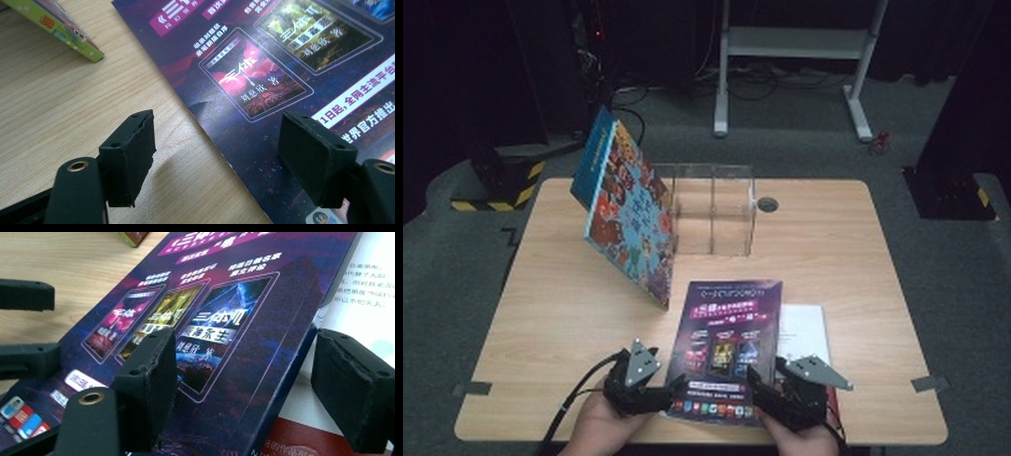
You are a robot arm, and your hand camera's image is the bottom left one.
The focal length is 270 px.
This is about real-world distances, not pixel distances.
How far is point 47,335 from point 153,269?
105 mm

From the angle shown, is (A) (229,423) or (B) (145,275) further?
(B) (145,275)

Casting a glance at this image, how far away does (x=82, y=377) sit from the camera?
0.568 ft

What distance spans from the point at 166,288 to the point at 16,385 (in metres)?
0.124

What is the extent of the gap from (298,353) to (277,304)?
0.035 m

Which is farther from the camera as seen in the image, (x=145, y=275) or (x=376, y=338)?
(x=145, y=275)

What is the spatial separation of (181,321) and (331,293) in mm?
76

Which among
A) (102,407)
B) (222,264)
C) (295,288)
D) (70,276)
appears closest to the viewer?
(102,407)

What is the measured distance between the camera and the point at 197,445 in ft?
0.294

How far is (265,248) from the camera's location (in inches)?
5.66

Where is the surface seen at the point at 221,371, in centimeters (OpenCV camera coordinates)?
(0.9, 1.1, 10.5)

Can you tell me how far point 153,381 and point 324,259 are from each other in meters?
0.088

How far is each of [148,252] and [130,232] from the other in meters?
0.027

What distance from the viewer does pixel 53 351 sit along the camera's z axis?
179 mm

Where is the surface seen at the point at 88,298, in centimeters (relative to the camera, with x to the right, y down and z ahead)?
(-9.8, -4.2, 25.2)

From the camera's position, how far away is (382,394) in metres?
0.059

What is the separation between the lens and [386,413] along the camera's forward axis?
0.061m

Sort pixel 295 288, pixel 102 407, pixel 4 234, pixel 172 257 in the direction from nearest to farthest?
pixel 102 407 → pixel 295 288 → pixel 172 257 → pixel 4 234

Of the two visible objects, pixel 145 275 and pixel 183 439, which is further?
pixel 145 275

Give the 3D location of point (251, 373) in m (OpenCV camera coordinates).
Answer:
(0.020, 0.011, 0.095)

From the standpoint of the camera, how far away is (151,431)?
0.077 meters

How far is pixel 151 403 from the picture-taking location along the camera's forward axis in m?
0.077

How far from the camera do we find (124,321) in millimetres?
189
